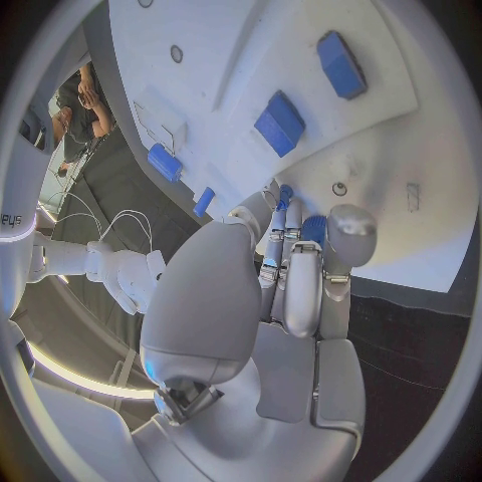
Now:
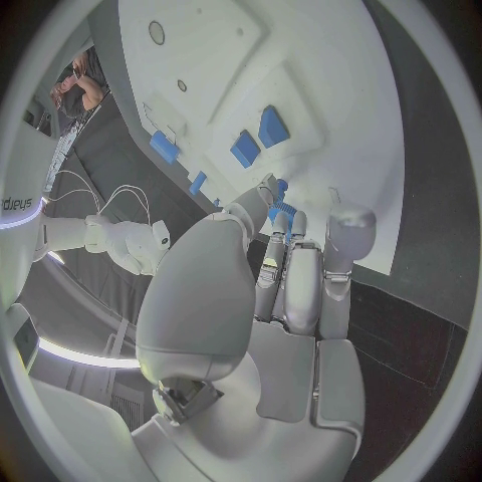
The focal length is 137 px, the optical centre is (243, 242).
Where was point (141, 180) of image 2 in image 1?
[148, 208]
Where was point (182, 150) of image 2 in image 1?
[184, 164]
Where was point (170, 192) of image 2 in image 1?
[178, 220]
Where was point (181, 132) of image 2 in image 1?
[180, 135]
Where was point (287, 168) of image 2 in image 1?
[344, 157]
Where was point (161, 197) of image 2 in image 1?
[169, 225]
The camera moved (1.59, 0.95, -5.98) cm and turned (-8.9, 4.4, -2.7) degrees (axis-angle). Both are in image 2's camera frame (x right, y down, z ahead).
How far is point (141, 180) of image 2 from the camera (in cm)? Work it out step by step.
In image 1: (148, 208)
Lens distortion: too large to triangulate
Estimated depth ~ 94.4 cm
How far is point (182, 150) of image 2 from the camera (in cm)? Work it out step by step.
In image 1: (184, 164)
Lens distortion: too large to triangulate
Estimated depth ~ 24.0 cm
